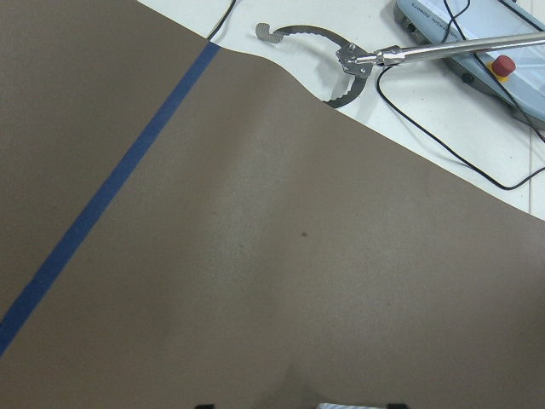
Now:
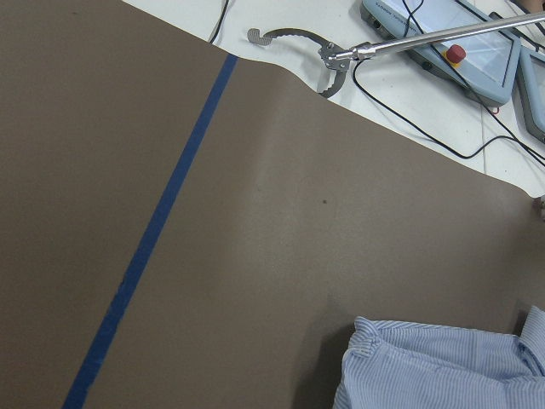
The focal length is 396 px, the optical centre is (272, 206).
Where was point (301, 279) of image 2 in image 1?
[255, 337]
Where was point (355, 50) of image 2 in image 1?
[380, 54]
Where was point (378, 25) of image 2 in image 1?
[413, 29]
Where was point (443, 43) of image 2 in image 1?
[488, 53]
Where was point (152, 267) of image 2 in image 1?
[45, 307]
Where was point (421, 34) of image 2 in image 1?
[463, 41]
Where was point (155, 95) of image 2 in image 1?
[103, 84]
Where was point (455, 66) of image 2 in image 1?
[501, 80]
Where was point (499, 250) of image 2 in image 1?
[538, 315]
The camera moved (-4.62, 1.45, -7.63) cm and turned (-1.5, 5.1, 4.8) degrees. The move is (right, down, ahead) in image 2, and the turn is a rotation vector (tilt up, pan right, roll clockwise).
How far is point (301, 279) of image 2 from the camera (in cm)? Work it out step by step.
In image 1: (255, 337)
Lens distortion: small
With the camera's turn undone = (255, 337) rotated by (1.5, -5.1, -4.8) degrees = (230, 329)
Shift in x = 230 - 301 = -71 px
Pixels from centre = 230 - 272 = -42 px
Depth = (focal length * move right - pixels from centre * move ahead) / shift = (396 * (-4.62) - (-42) * (-7.63)) / (-71) = (-1829.52 - 320.46) / (-71) = -2149.98 / (-71) = 30.3 cm
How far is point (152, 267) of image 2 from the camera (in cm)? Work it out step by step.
In image 1: (45, 307)
Lens distortion: small
With the camera's turn undone = (45, 307) rotated by (1.5, -5.1, -4.8) degrees = (7, 322)
Shift in x = 7 - 152 = -145 px
Pixels from centre = 7 - 272 = -265 px
Depth = (focal length * move right - pixels from centre * move ahead) / shift = (396 * (-4.62) - (-265) * (-7.63)) / (-145) = (-1829.52 - 2021.95) / (-145) = -3851.47 / (-145) = 26.6 cm
